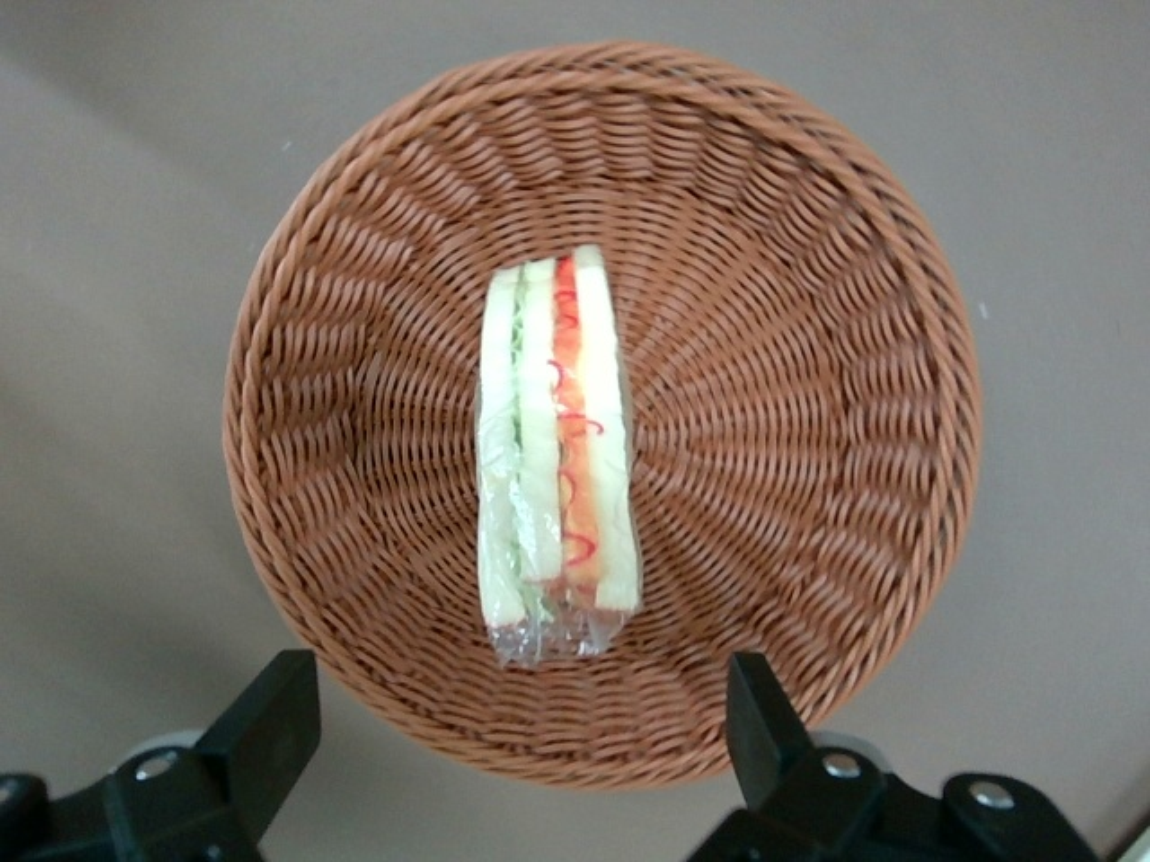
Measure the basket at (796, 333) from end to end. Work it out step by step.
Physical span ≈ 28.8 cm
Edges: (338, 150), (866, 678)
Span in pixels = √((866 - 338)² + (678 - 150)²) = 747 px
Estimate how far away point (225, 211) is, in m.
0.311
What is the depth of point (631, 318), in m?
0.300
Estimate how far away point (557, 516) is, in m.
0.216
